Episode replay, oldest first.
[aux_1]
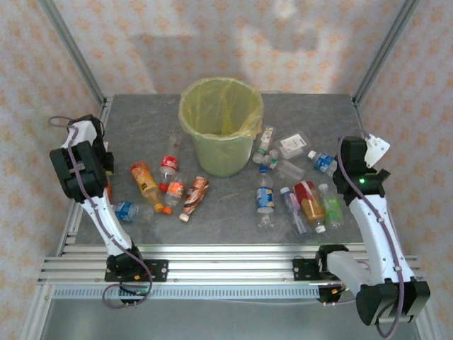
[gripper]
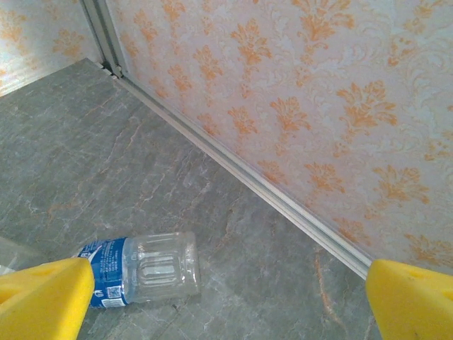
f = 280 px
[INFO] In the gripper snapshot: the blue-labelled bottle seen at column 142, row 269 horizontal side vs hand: Left
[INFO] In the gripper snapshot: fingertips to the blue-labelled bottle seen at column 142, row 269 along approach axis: 13.3 centimeters
